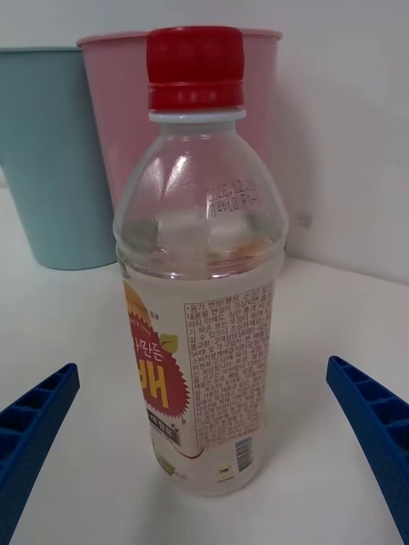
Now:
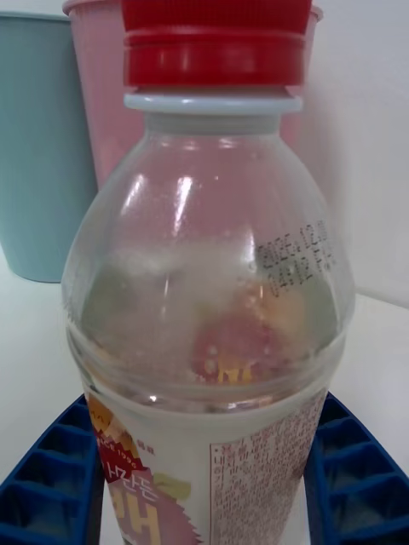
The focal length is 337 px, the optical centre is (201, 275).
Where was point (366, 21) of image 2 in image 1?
[324, 36]
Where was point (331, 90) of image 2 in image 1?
[300, 93]
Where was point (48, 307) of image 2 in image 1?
[69, 289]
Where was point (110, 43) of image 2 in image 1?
[114, 69]
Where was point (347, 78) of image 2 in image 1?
[313, 83]
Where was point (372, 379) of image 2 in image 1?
[343, 332]
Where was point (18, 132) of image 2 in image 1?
[40, 141]
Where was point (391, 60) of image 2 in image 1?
[347, 67]
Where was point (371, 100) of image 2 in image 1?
[334, 100]
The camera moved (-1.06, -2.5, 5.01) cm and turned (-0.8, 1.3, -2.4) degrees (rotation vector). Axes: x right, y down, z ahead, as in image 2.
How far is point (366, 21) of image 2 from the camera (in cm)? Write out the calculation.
Match in image 1: (324, 36)
Lens distortion: too large to triangulate
Depth by eye ≈ 24.8 cm
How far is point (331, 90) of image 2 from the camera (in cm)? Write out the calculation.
Match in image 1: (300, 93)
Lens distortion: small
Corrected for the turn = (300, 93) rotated by (0.8, -1.3, 2.4) degrees = (300, 92)
Shift in x = 300 - 331 = -31 px
Pixels from centre = 300 - 201 = 99 px
Depth = (focal length × move right - pixels from centre × move ahead) / shift = (337 × (-1.06) - 99 × 5.01) / (-31) = (-357.22 - 495.99) / (-31) = -853.21 / (-31) = 27.5 cm
